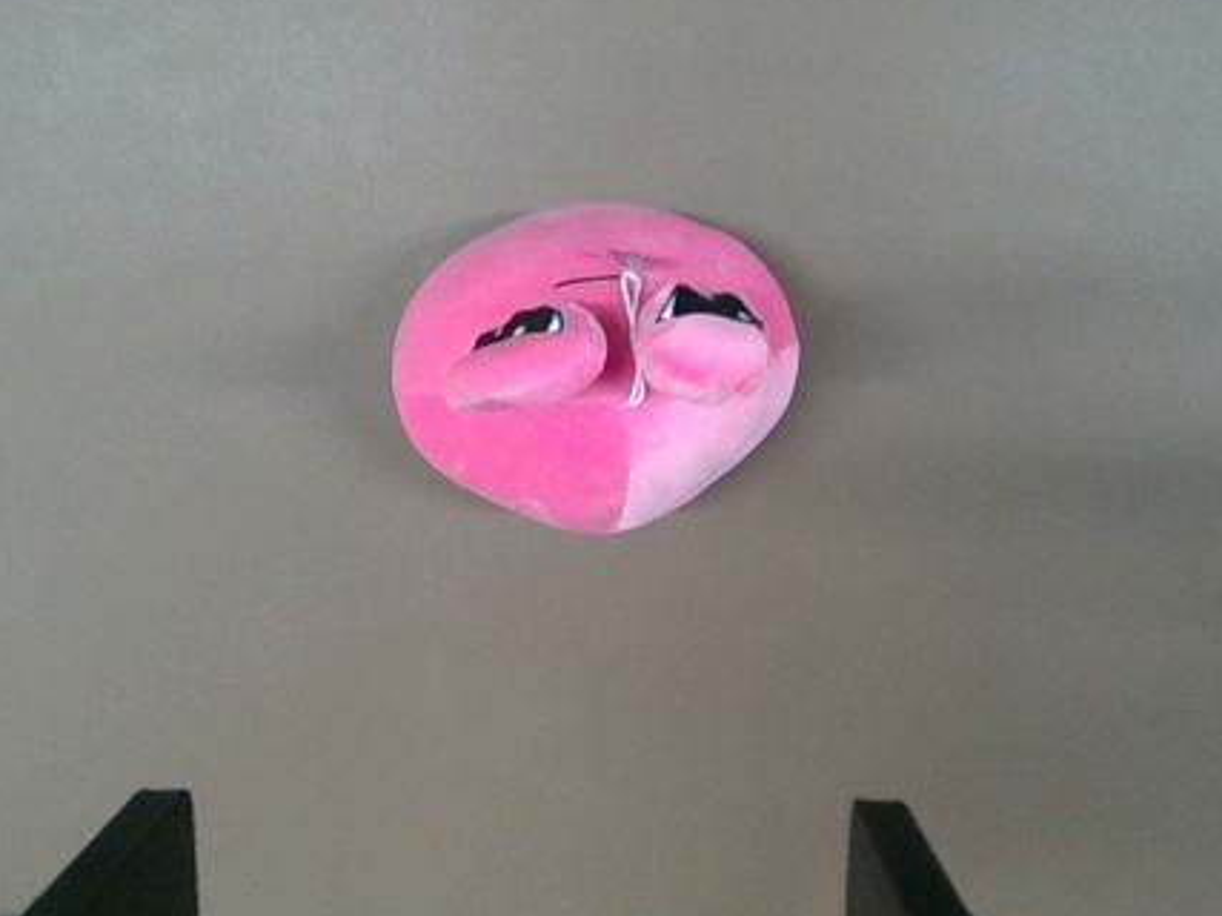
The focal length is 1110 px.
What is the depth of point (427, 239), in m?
0.568
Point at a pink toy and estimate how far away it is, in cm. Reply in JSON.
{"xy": [599, 353], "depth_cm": 40.3}
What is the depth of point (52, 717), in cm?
64.3
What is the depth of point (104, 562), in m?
0.618
